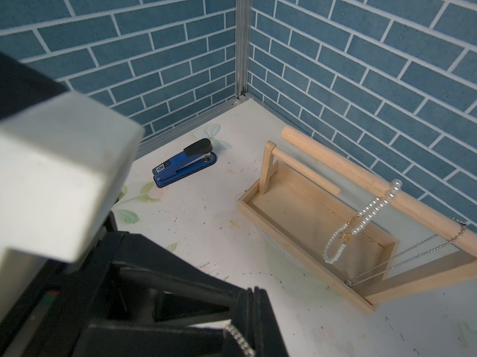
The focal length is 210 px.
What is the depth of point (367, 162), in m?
0.552
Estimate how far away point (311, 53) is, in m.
0.515
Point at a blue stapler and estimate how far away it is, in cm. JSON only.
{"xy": [195, 158], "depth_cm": 49.2}
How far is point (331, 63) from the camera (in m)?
0.489
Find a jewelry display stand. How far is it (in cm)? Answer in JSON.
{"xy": [291, 202], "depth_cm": 48.6}
